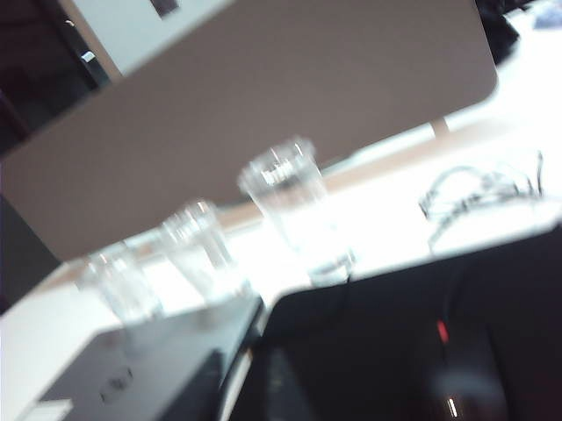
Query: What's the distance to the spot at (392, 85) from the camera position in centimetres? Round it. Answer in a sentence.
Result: The spot at (392, 85) has a depth from the camera of 64 centimetres.
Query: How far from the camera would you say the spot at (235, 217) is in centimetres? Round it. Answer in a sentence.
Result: The camera sees the spot at (235, 217) at a depth of 85 centimetres.
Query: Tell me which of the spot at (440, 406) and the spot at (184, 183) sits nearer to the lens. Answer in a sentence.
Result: In the comparison between the spot at (440, 406) and the spot at (184, 183), the closer to the camera is the spot at (440, 406).
